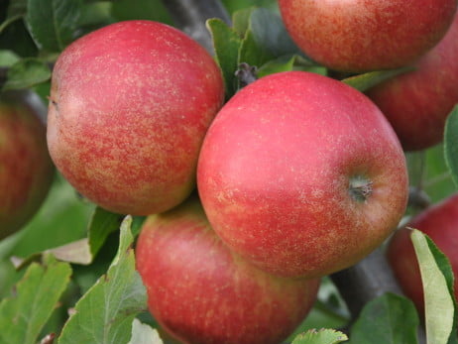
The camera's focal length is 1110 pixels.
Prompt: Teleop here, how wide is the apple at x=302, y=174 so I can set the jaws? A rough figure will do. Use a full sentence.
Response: Side to side, the width of the apple at x=302, y=174 is about 7cm.

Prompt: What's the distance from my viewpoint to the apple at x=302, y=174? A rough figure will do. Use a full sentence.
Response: The photo places the apple at x=302, y=174 at a depth of 39cm.

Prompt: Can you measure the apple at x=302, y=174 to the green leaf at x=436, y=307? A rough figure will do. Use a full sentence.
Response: The actual distance between the apple at x=302, y=174 and the green leaf at x=436, y=307 is close to 7cm.

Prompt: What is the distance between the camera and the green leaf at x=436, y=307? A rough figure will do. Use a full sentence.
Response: From the lens, the green leaf at x=436, y=307 is about 39cm away.

